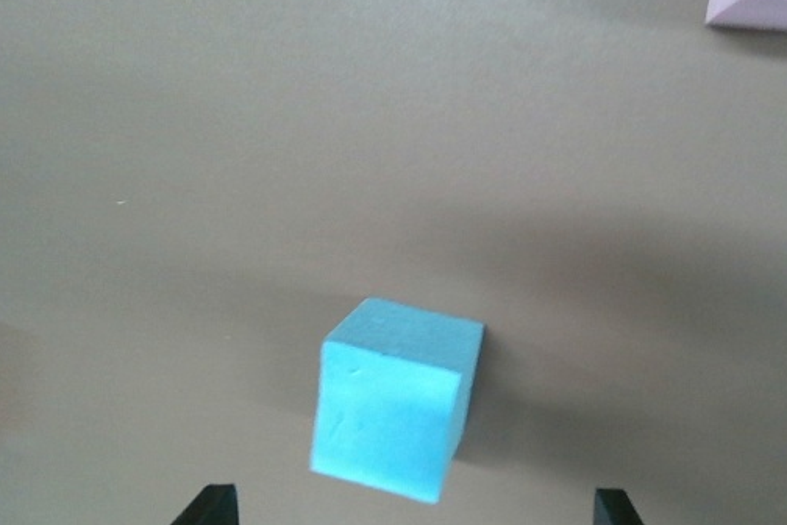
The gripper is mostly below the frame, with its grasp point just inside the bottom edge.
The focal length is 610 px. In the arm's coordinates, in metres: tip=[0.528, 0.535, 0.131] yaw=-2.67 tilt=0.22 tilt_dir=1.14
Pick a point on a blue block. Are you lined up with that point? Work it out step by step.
Blue block: pixel (397, 374)
Where the gripper would land: (472, 369)
Error right in the image: about -0.029 m
Error up in the image: about 0.002 m
Image right, in the arm's axes = (cos(yaw), sin(yaw)) = (cos(-2.67), sin(-2.67)) = (-0.891, -0.454)
Image up, in the arm's axes = (-sin(yaw), cos(yaw)) = (0.454, -0.891)
Move = error right * image right + error up * image up = -0.029 * (-0.891, -0.454) + 0.002 * (0.454, -0.891) = (0.027, 0.011) m
Target = tip + move = (0.528, 0.535) + (0.027, 0.011) = (0.555, 0.546) m
Length of the move = sqrt(0.027^2 + 0.011^2) = 0.029 m
Lined up (within 0.02 m)? 0.029 >= 0.02, so no
